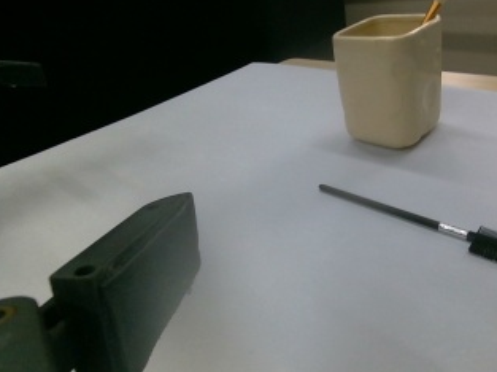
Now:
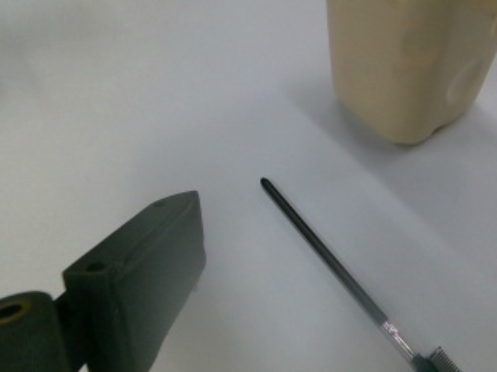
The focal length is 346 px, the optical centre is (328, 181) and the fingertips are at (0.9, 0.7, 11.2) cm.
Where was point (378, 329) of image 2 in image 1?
[435, 231]
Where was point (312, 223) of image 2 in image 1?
[364, 197]
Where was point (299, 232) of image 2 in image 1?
[358, 203]
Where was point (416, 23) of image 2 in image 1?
[397, 56]
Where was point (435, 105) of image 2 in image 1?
[418, 111]
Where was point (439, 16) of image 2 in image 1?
[408, 50]
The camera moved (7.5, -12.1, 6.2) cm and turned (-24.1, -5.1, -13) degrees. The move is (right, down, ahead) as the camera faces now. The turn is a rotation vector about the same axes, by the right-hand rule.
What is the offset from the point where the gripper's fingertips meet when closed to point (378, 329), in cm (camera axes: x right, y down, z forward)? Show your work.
Same point in image 1: (435, 231)
Lens distortion: small
Without the rotation = (435, 231) rotated by (24.1, 5.1, 13) degrees = (474, 111)
Shift in y = 111 - 329 = -218 px
Pixels from centre = 111 - 181 = -70 px
Depth = (focal length * move down - pixels from centre * move ahead) / shift = (346 * (-12.1) - (-70) * 6.2) / (-218) = (-4186.6 - (-434)) / (-218) = -3752.6 / (-218) = 17.2 cm
Right of the camera = (x - centre x) * depth / focal length = (378 - 328) * 17.2 / 346 = 2.5 cm
Down from the camera = (y - centre y) * depth / focal length = (329 - 181) * 17.2 / 346 = 7.4 cm
Offset = (right, down, depth) - fingertips = (2.5, 7.4, 17.2) - (0.9, 0.7, 11.2) = (1.6, 6.7, 6.0) cm
Would the fingertips close on that exact spot? no
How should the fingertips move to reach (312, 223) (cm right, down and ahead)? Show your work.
Same point in image 1: (364, 197)
Lens distortion: small
Without the rotation = (364, 197) rotated by (24.1, 5.1, 13) degrees = (412, 58)
Shift in y = 58 - 223 = -165 px
Pixels from centre = 58 - 181 = -123 px
Depth = (focal length * move down - pixels from centre * move ahead) / shift = (346 * (-12.1) - (-123) * 6.2) / (-165) = (-4186.6 - (-762.6)) / (-165) = -3424 / (-165) = 20.8 cm
Right of the camera = (x - centre x) * depth / focal length = (312 - 328) * 20.8 / 346 = -1.0 cm
Down from the camera = (y - centre y) * depth / focal length = (223 - 181) * 20.8 / 346 = 2.5 cm
Offset = (right, down, depth) - fingertips = (-1.0, 2.5, 20.8) - (0.9, 0.7, 11.2) = (-1.9, 1.8, 9.6) cm
Would the fingertips close on that exact spot? no
